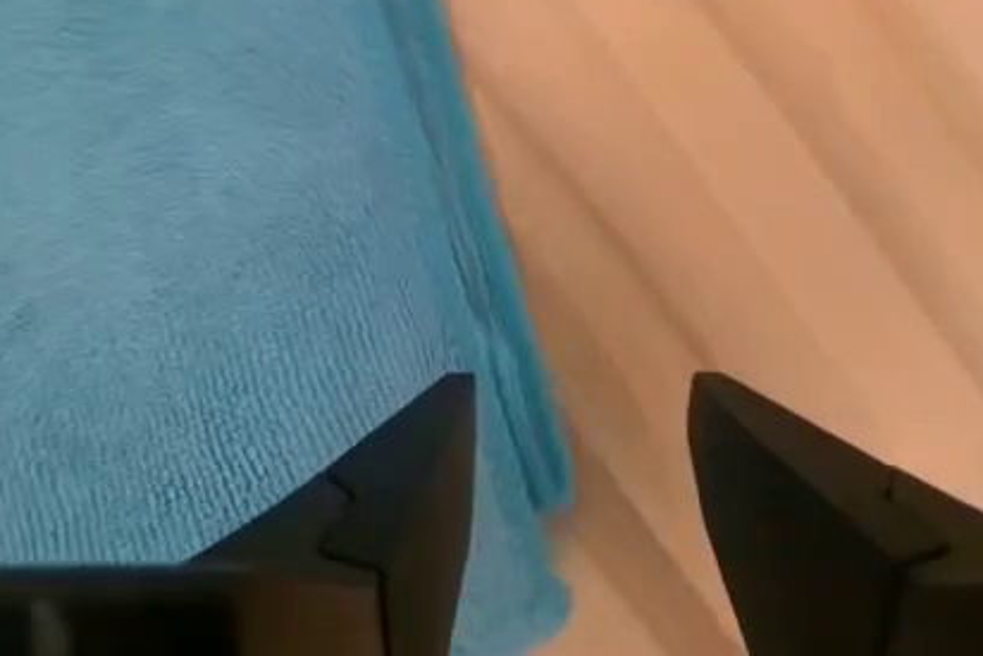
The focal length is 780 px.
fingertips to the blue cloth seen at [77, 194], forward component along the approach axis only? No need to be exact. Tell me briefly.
I'd say 48 mm.
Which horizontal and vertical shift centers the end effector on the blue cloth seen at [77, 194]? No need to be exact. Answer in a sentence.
Move 96 mm to the left and 17 mm up to align with the blue cloth seen at [77, 194].
